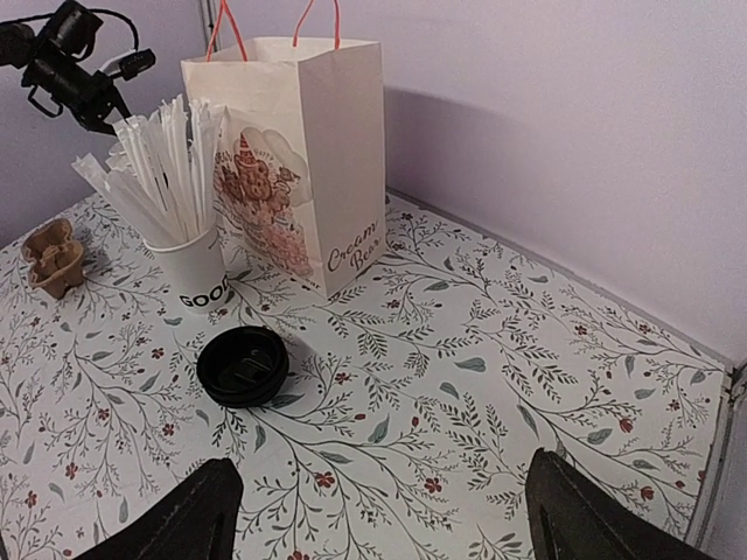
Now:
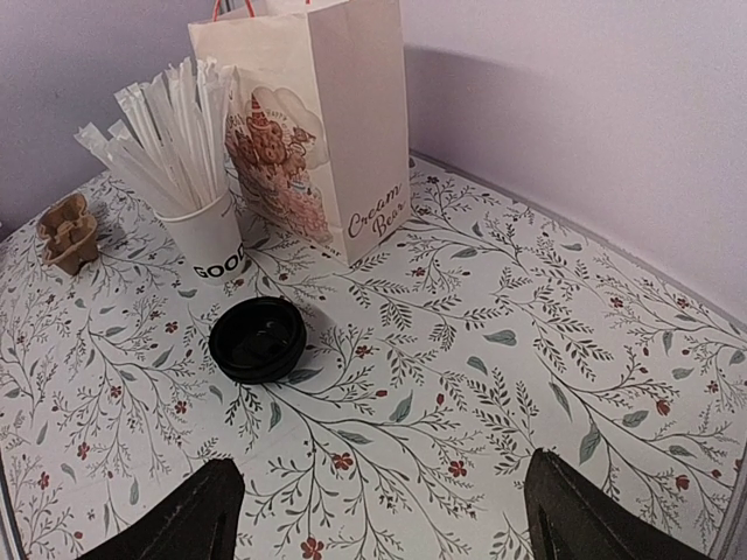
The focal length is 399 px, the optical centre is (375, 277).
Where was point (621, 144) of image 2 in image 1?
[585, 182]
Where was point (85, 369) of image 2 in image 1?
[72, 391]
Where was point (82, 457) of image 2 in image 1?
[70, 477]
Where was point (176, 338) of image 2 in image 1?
[163, 364]
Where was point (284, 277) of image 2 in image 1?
[266, 307]
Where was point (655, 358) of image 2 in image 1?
[618, 381]
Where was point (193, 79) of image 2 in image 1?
[184, 116]
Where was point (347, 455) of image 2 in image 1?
[329, 474]
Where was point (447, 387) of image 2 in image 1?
[421, 411]
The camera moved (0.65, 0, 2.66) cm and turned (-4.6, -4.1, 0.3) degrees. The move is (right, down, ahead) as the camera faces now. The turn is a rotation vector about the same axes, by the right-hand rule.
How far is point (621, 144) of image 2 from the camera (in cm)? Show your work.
Match in image 1: (585, 182)
Lens distortion: too large to triangulate
Estimated depth ≈ 37.1 cm
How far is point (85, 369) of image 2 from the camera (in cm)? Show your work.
Match in image 1: (72, 391)
Lens distortion: too large to triangulate
Estimated depth ≈ 36.3 cm
